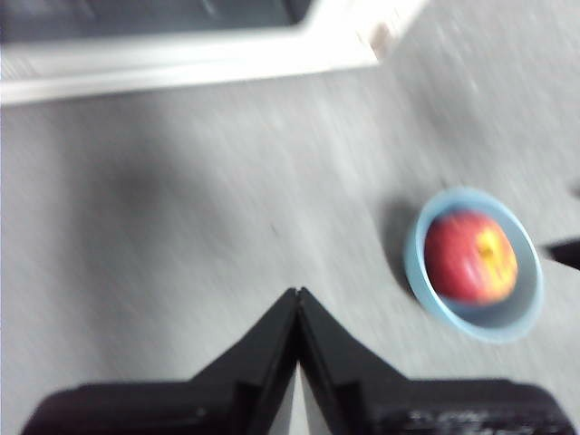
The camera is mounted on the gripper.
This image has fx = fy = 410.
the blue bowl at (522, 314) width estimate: 4.9 inches
